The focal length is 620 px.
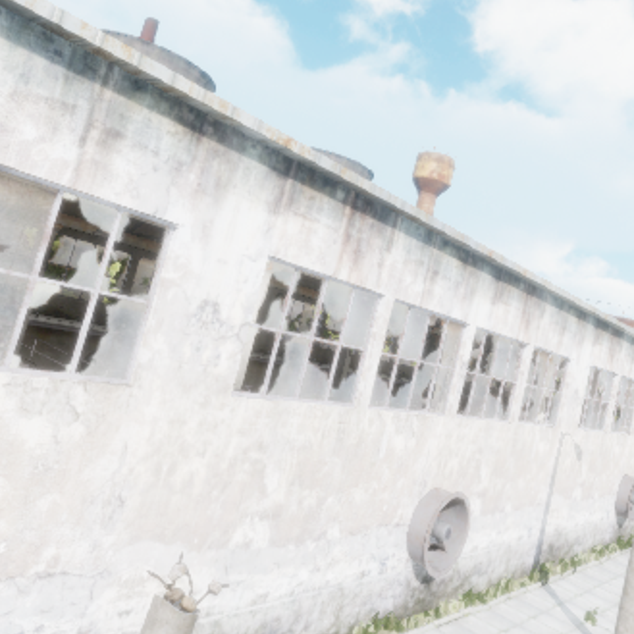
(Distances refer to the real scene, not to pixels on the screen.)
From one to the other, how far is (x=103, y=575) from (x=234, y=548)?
263cm

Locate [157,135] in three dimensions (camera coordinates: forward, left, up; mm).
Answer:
(9413, 2429, 2818)

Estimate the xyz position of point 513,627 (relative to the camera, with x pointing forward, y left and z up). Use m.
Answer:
(18.26, -5.69, -8.75)

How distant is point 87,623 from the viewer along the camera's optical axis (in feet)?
33.7

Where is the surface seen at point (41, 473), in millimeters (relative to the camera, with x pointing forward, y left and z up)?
(9248, 3845, -2138)

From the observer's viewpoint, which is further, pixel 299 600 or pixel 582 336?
pixel 582 336

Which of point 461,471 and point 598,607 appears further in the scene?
point 598,607

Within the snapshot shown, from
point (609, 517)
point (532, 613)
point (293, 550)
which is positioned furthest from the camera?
point (609, 517)

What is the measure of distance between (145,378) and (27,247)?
93.9 ft

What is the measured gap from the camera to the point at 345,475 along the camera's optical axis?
1427 cm

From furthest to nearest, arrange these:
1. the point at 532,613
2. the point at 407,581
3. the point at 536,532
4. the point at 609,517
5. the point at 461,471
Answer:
the point at 609,517 → the point at 536,532 → the point at 532,613 → the point at 461,471 → the point at 407,581

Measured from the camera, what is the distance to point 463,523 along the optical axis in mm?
17620

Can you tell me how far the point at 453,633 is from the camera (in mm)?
17005

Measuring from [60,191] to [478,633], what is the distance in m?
15.6

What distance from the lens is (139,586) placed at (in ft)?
35.6

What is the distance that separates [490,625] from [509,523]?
3910mm

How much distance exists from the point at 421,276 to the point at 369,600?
8.01m

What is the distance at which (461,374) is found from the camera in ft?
56.5

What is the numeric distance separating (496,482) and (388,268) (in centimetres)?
954

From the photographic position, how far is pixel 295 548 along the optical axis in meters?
13.5

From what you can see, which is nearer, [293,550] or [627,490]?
[293,550]

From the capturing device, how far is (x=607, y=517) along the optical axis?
2914 cm

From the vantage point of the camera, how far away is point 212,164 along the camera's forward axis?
1022 cm
